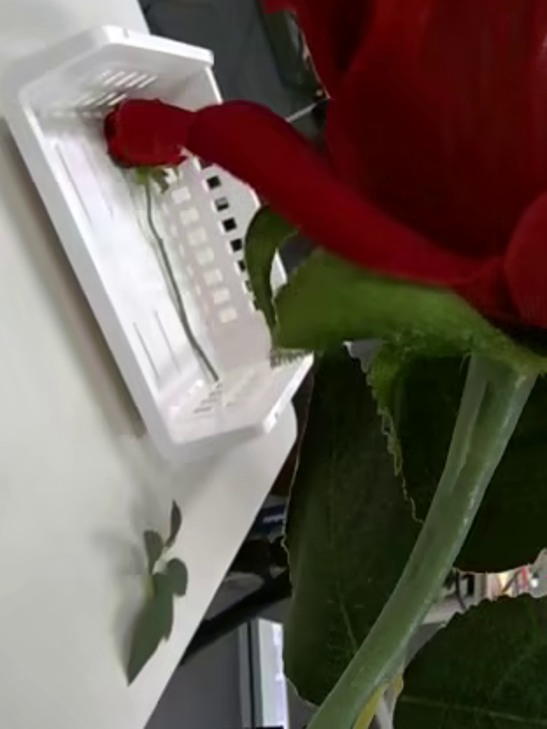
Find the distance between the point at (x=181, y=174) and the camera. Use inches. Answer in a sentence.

That's 32.7 in.

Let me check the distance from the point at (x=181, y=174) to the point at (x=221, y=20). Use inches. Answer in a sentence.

It comes to 124.2 in.

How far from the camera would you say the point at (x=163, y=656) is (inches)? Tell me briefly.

Approximately 23.6 in.

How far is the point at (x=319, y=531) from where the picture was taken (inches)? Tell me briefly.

4.1 in or so.

